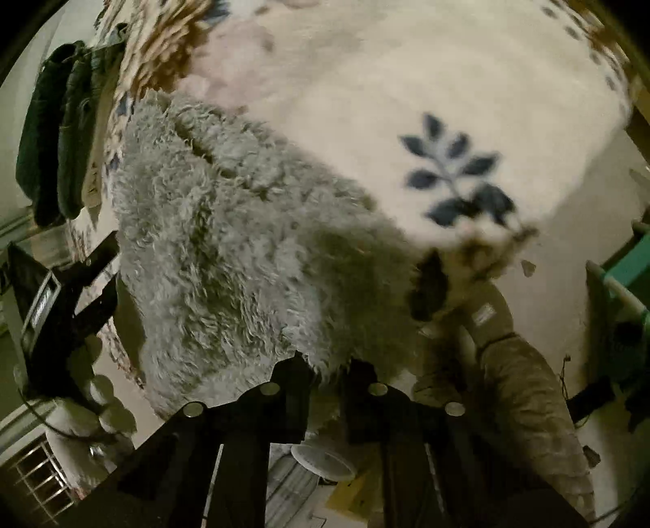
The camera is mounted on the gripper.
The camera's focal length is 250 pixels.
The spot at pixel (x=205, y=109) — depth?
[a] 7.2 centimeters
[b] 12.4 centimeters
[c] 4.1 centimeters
b
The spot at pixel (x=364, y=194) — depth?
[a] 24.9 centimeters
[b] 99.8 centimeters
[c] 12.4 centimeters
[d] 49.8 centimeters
c
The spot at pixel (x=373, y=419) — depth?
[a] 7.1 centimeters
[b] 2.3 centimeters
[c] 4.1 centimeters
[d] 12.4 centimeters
a
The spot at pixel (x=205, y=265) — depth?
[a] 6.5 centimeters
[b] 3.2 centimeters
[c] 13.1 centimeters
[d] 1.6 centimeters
c
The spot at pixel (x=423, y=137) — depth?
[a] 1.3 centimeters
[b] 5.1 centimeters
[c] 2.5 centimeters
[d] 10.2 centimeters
d
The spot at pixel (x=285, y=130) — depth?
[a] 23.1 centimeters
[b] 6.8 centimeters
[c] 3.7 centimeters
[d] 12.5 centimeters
d
